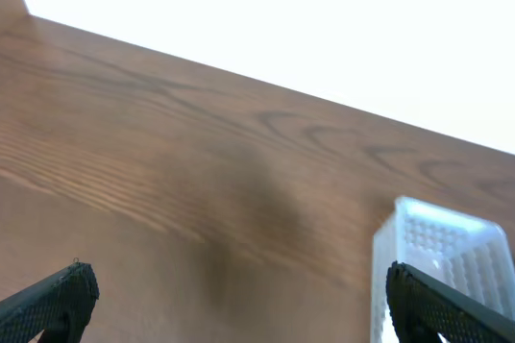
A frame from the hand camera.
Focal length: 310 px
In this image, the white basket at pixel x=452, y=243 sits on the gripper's right.
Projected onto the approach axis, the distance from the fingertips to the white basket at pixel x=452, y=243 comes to 24.7cm.
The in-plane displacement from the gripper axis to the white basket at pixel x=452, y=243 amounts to 27.6cm to the right and 18.7cm down.
